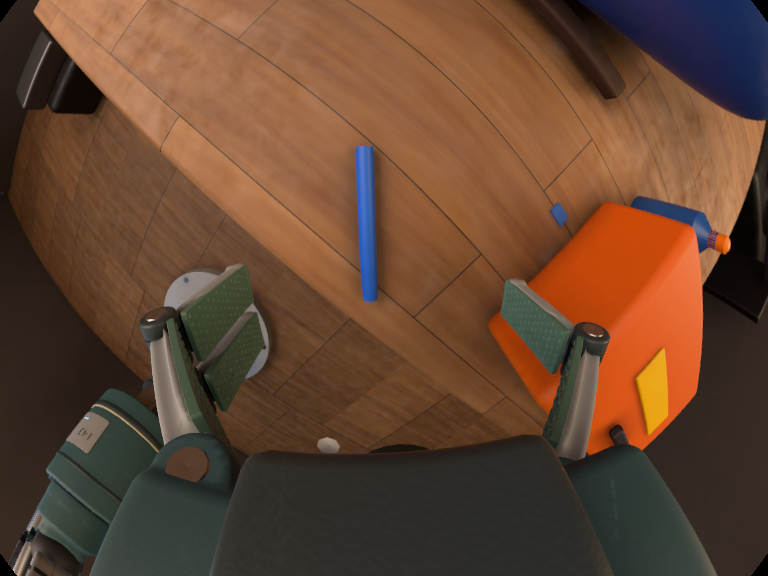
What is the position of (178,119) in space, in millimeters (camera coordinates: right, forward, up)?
(-219, 205, 180)

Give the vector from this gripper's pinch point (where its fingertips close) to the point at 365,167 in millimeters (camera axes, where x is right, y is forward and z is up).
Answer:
(-13, 53, 114)

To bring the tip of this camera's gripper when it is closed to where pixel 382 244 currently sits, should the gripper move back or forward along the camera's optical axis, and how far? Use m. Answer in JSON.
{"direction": "forward", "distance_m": 0.097}

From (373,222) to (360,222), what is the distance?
0.012 meters

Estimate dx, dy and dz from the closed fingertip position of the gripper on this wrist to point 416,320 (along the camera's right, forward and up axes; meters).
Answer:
(0.038, 0.131, -0.027)

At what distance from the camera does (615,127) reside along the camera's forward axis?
22.0 cm

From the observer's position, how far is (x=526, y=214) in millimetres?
264

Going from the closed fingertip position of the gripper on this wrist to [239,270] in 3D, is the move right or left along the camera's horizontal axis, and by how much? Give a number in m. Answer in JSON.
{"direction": "left", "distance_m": 0.083}

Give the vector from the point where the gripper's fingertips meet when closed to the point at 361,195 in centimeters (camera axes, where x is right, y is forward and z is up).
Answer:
(-1.7, 6.3, 9.1)

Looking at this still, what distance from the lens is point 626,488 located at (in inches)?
1.05

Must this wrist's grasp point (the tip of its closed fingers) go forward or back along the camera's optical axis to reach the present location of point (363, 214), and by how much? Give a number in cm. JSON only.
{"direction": "forward", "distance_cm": 7.0}

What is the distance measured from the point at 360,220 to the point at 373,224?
0.041 feet

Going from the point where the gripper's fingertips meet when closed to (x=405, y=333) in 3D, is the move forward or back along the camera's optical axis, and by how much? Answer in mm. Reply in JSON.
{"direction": "forward", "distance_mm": 137}

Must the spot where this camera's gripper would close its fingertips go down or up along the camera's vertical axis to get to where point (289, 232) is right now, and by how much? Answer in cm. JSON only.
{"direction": "up", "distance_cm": 6.4}

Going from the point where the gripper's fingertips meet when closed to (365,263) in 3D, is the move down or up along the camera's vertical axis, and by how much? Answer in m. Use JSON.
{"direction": "up", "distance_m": 0.032}

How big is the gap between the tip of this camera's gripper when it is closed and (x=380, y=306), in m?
0.123

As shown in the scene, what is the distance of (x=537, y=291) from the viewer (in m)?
0.266

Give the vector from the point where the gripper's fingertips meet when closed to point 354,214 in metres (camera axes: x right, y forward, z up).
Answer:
(-0.025, 0.084, 0.079)

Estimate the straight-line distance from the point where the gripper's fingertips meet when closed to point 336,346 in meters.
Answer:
1.040

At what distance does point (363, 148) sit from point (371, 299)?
14.3cm
